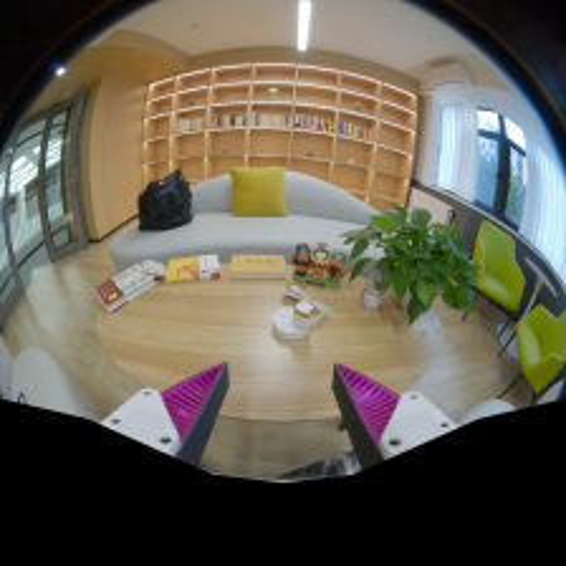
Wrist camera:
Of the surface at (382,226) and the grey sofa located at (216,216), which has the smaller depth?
surface at (382,226)
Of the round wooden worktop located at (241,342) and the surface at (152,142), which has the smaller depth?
round wooden worktop located at (241,342)
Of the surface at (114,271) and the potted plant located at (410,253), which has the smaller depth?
potted plant located at (410,253)
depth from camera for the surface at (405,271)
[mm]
533
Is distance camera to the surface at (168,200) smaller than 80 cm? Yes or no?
No.
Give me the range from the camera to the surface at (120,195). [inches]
81.1
